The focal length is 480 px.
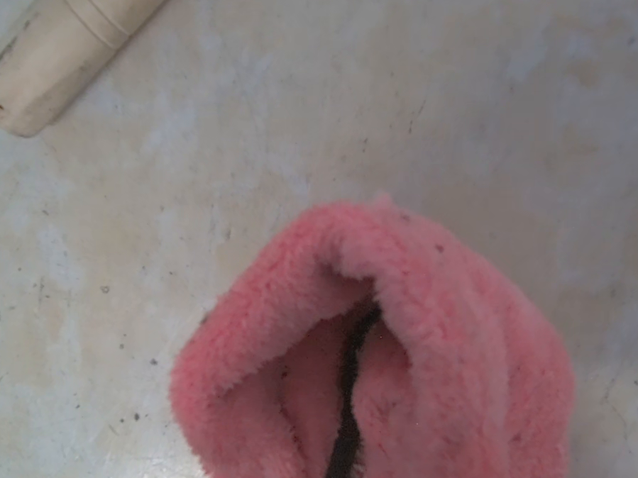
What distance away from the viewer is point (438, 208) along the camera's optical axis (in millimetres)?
152

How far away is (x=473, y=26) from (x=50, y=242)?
6.32 inches

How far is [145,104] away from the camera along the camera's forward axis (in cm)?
17.2

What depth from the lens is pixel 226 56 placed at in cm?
16.5

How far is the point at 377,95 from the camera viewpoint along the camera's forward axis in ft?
0.512

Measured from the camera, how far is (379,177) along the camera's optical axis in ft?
0.511

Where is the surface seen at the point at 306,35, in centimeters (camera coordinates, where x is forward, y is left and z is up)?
(16.0, 0.4, 5.7)

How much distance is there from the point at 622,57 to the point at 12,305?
0.221 metres

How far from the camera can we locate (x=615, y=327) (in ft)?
0.464

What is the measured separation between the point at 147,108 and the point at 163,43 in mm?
20

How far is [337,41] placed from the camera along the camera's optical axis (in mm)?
158

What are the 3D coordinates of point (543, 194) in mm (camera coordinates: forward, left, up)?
(146, -67, 11)

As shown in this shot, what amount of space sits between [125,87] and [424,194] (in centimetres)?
10.7

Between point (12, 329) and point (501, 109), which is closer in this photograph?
point (501, 109)

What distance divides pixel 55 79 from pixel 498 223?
14.4 cm

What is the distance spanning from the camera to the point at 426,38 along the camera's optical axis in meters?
0.153

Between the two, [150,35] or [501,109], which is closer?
[501,109]

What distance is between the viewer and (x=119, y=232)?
17.5 centimetres

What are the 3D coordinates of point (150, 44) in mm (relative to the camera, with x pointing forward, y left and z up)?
(171, 56, 58)

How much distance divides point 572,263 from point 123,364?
0.520 feet

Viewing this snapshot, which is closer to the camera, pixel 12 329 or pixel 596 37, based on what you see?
pixel 596 37
